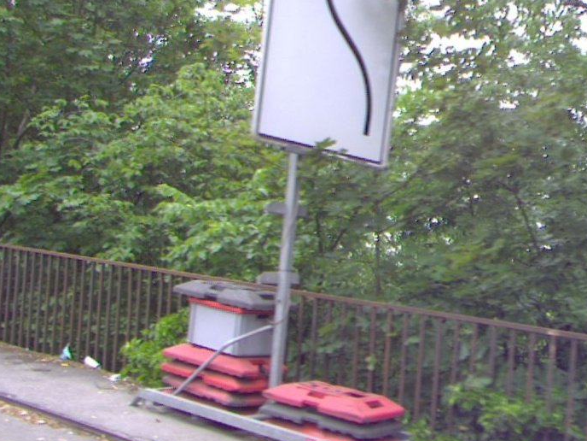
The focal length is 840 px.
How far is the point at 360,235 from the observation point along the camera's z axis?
8.80 metres

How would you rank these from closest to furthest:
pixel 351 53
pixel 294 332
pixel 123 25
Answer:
1. pixel 351 53
2. pixel 294 332
3. pixel 123 25

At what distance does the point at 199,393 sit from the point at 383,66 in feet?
8.59

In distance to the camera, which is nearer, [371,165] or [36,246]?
[371,165]

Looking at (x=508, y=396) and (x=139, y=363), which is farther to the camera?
(x=139, y=363)

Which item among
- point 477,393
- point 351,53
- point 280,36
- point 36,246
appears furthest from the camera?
point 36,246

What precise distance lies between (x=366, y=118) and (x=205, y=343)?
1927mm

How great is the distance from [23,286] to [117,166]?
155 cm

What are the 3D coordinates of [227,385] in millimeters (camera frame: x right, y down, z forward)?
(-424, 1077, 5873)

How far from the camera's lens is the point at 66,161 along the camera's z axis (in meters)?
10.1

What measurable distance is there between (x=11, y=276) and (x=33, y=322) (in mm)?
492

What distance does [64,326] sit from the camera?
8661 millimetres

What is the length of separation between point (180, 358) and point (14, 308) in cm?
361

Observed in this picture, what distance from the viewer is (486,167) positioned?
6.00 meters

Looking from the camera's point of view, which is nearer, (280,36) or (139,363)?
(280,36)

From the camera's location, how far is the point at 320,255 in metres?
8.18

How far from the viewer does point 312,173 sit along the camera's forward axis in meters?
7.76

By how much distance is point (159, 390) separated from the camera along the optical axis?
7.06 meters

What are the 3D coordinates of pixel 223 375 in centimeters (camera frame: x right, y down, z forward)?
(-46, 103, 601)

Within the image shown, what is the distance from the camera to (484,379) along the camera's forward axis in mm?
5103

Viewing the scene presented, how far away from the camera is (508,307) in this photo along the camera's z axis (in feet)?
22.9

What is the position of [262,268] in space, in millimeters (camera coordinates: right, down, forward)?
(-245, 427, 7852)

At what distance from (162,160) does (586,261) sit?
5.41m
